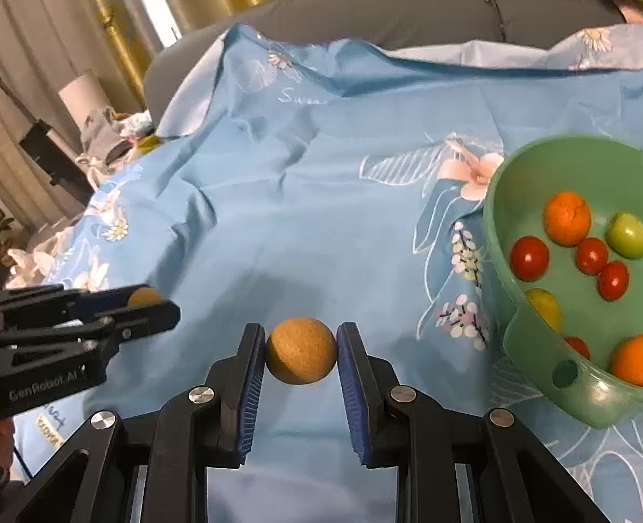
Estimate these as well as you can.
At what distance from the camera does the surface at (525, 234) appear? Roughly 0.221 metres.
The surface at (76, 139) — depth? Depth: 1.145 metres.
Estimate the camera's range to the green bowl at pixel (496, 201). It's roughly 0.179 metres from the lens.
Find the distance between the surface at (350, 352) and the camera. 0.102 metres or so.
Find which of the surface at (37, 352) and the surface at (373, 143) lies farther from the camera. The surface at (373, 143), by depth.
